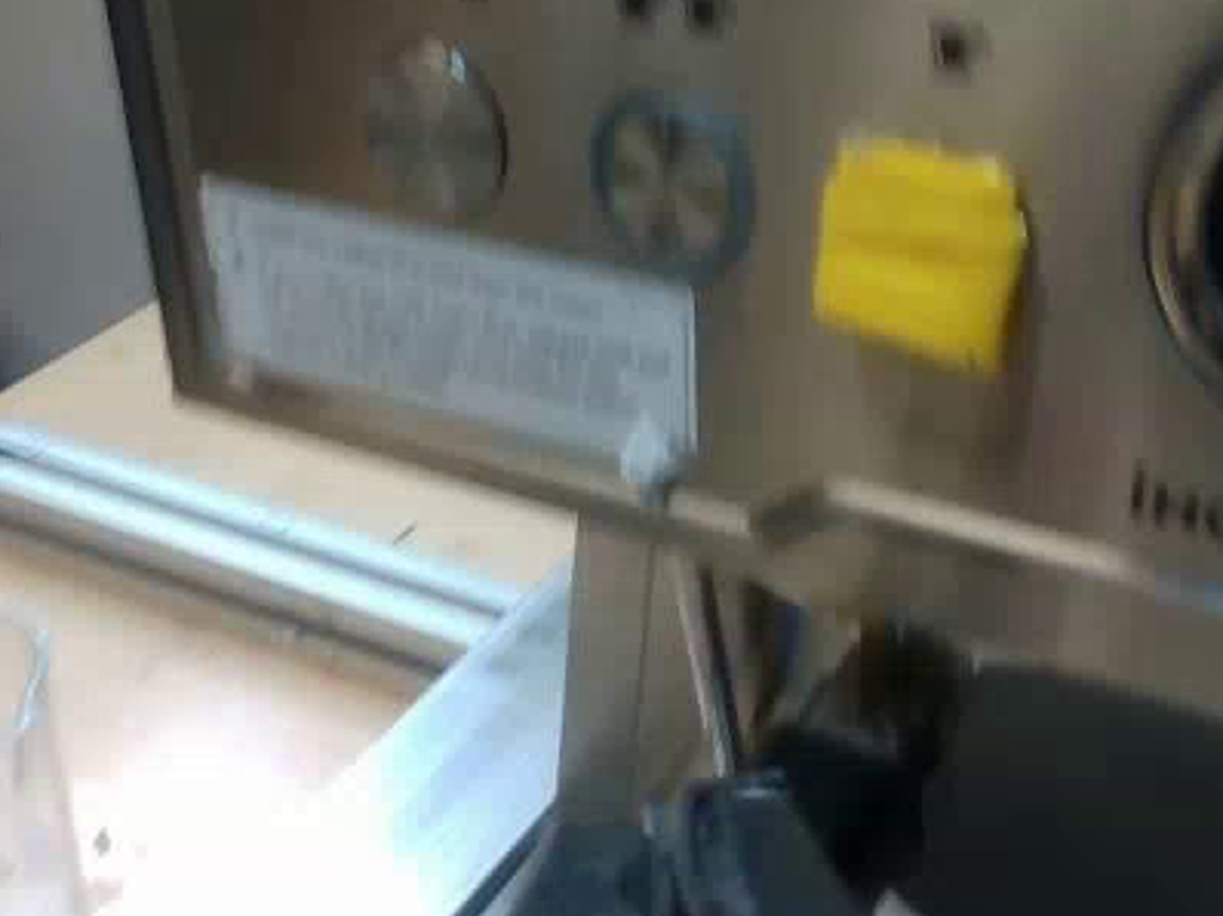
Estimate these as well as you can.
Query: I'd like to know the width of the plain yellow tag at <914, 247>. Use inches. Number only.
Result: 0.8
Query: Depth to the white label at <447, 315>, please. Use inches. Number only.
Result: 8.9
